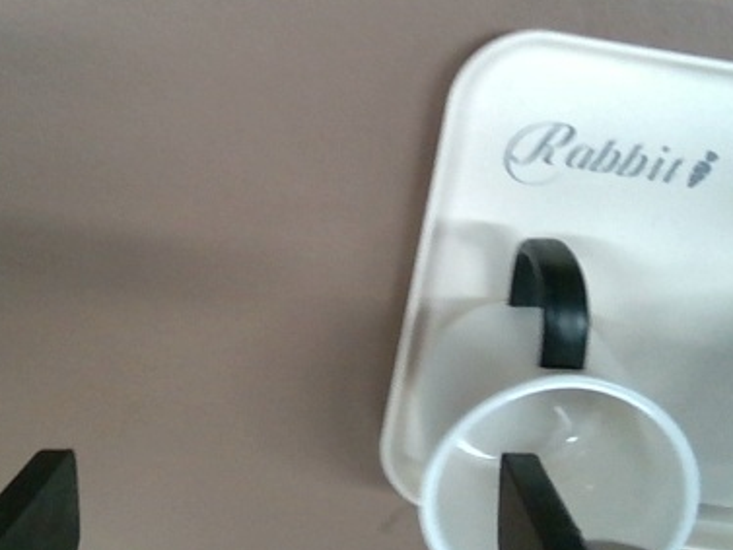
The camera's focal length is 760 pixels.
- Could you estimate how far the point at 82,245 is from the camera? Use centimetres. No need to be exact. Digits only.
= 33
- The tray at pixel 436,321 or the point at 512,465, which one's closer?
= point at 512,465
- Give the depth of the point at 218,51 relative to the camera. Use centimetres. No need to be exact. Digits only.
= 30
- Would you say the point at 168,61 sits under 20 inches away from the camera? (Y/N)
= Y
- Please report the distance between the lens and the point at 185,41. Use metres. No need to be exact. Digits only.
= 0.30
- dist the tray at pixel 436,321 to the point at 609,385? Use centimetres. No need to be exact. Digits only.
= 10
